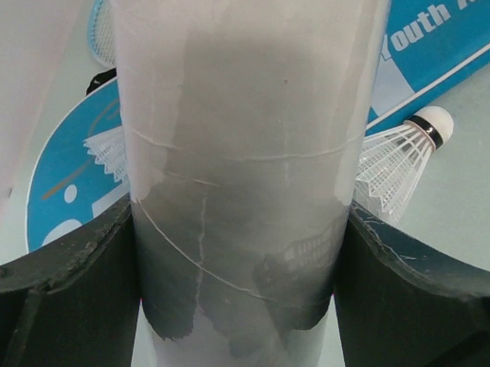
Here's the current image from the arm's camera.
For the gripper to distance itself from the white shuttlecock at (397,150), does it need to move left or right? left
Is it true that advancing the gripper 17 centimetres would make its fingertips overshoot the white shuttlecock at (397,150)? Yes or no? Yes
